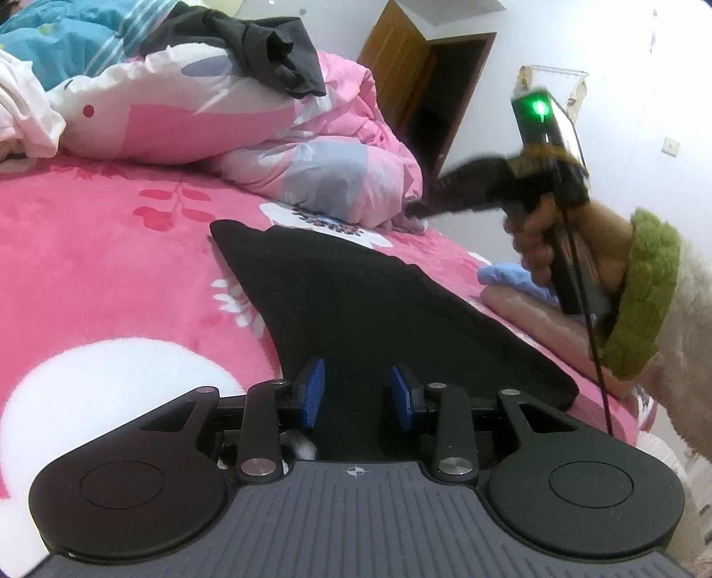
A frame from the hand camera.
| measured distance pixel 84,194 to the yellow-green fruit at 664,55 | Not in view. |
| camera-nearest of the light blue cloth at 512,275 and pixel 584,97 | The light blue cloth at 512,275. |
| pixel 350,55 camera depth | 2068 mm. |
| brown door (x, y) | 400,57 |
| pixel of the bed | 110,275 |
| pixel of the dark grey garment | 272,52 |
